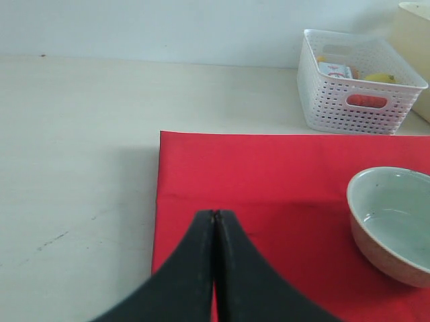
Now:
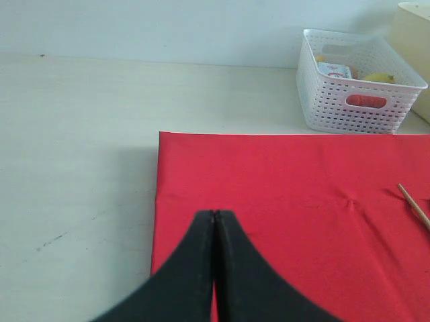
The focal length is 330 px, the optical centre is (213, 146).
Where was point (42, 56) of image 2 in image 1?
[43, 56]
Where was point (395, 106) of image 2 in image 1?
[395, 106]
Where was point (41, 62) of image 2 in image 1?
[41, 62]
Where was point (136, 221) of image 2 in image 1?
[136, 220]
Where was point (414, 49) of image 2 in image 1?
[415, 49]
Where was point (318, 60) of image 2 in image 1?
[319, 60]
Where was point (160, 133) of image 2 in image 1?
[161, 132]
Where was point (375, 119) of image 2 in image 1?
[375, 119]
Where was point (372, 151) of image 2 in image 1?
[373, 151]
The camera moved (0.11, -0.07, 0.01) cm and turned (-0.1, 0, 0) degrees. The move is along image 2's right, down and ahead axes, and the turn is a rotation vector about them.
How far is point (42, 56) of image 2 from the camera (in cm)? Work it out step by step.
In image 1: (43, 56)
Lens distortion: small
Corrected for the turn = (43, 56) rotated by (0.1, 0, 0) degrees = (43, 55)
Disparity in x = 43 - 42 = 1 px, too small to triangulate
Depth by eye ≈ 63.8 cm
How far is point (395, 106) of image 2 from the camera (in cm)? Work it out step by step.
In image 1: (395, 106)
Lens distortion: small
Corrected for the turn = (395, 106) rotated by (0.1, 0, 0) degrees = (395, 105)
Disparity in y = 105 - 106 = -1 px, too small to triangulate
Depth by eye ≈ 45.4 cm
